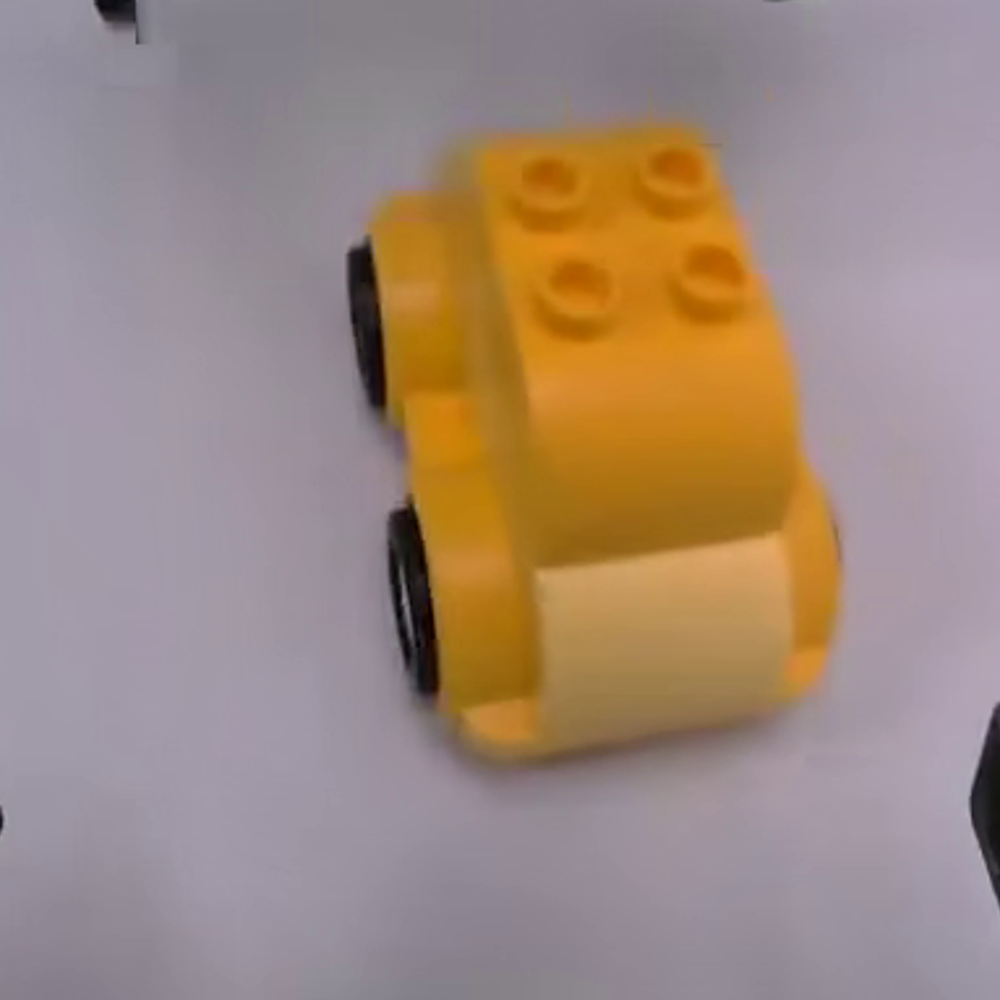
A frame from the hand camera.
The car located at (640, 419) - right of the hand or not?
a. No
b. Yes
b. Yes
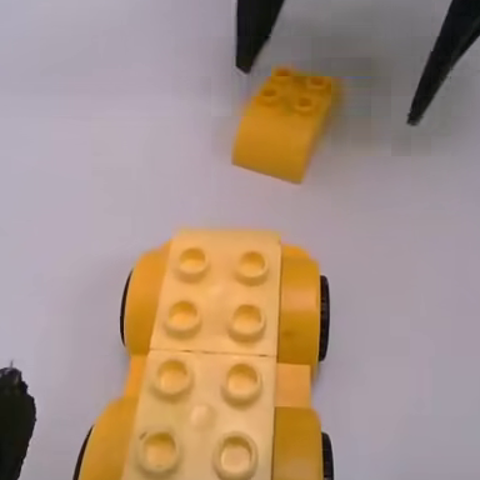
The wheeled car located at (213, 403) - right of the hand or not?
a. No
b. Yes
a. No
